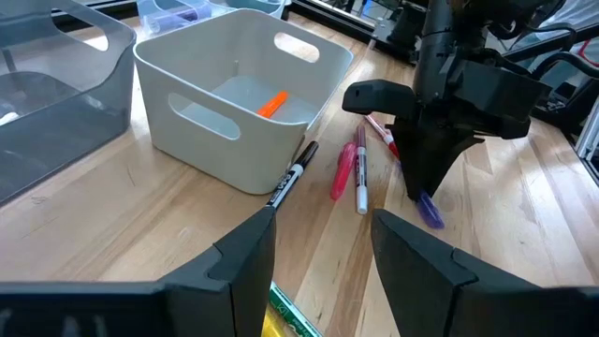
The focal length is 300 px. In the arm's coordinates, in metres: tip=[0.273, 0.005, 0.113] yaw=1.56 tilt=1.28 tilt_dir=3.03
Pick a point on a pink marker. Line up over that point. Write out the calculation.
Pink marker: pixel (342, 172)
Where the gripper would land: below the picture
Gap right in the picture: about 0.067 m
Gap up in the picture: about 0.179 m
Picture right, in the arm's axes = (cos(yaw), sin(yaw)) = (cos(1.56), sin(1.56)) = (0.011, 1.000)
Picture up, in the arm's axes = (-sin(yaw), cos(yaw)) = (-1.000, 0.011)
Move = gap right * picture right + gap up * picture up = 0.067 * (0.011, 1.000) + 0.179 * (-1.000, 0.011) = (-0.178, 0.069) m
New position = tip + move = (0.273, 0.005) + (-0.178, 0.069) = (0.095, 0.074) m
Length of the move = sqrt((-0.178)^2 + 0.069^2) = 0.191 m
Lined up before the move (within 0.02 m)? 0.191 >= 0.02, so no
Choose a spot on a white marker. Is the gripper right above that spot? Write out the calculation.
White marker: pixel (360, 178)
Where the gripper would land: below the picture
Gap right in the picture: about 0.087 m
Gap up in the picture: about 0.173 m
Picture right, in the arm's axes = (cos(yaw), sin(yaw)) = (cos(1.56), sin(1.56)) = (0.011, 1.000)
Picture up, in the arm's axes = (-sin(yaw), cos(yaw)) = (-1.000, 0.011)
Move = gap right * picture right + gap up * picture up = 0.087 * (0.011, 1.000) + 0.173 * (-1.000, 0.011) = (-0.172, 0.089) m
New position = tip + move = (0.273, 0.005) + (-0.172, 0.089) = (0.101, 0.094) m
Length of the move = sqrt((-0.172)^2 + 0.089^2) = 0.194 m
Lined up (within 0.02 m)? 0.194 >= 0.02, so no
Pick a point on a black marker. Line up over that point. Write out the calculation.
Black marker: pixel (292, 175)
Where the gripper would land: below the picture
Gap right in the picture: about 0.012 m
Gap up in the picture: about 0.151 m
Picture right, in the arm's axes = (cos(yaw), sin(yaw)) = (cos(1.56), sin(1.56)) = (0.011, 1.000)
Picture up, in the arm's axes = (-sin(yaw), cos(yaw)) = (-1.000, 0.011)
Move = gap right * picture right + gap up * picture up = 0.012 * (0.011, 1.000) + 0.151 * (-1.000, 0.011) = (-0.151, 0.014) m
New position = tip + move = (0.273, 0.005) + (-0.151, 0.014) = (0.122, 0.019) m
Length of the move = sqrt((-0.151)^2 + 0.014^2) = 0.152 m
Lined up before the move (within 0.02 m)? 0.152 >= 0.02, so no
